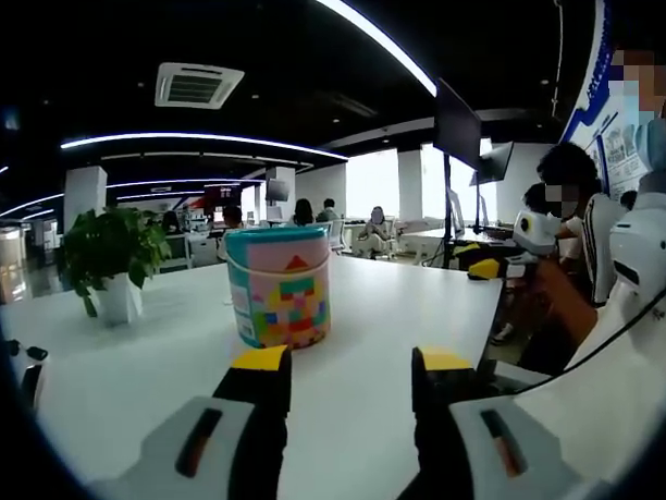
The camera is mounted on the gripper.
> For point [200, 179] and point [331, 279], whose distance to the camera is larger?
Point [200, 179] is more distant.
> Does point [391, 197] fall at a range of less than 8 m from the camera? Write 1 for yes and 0 for no.
1
> Compared with point [230, 135], is point [369, 326] closer to the camera? Write 1 for yes and 0 for no.
1
> How far away does point [424, 153] sit from the point where this was shot (meters)?
Point [424, 153] sits about 4.57 m away.
> Work out how far point [247, 264] is from the camera's viewpoint. Measure in meters.
0.34 m from the camera.
> Point [331, 279] and point [247, 264]: distance (meters)?
About 0.49 m apart.
> How far is point [424, 153] away from point [369, 326] (meters)?
My estimate is 5.15 m.
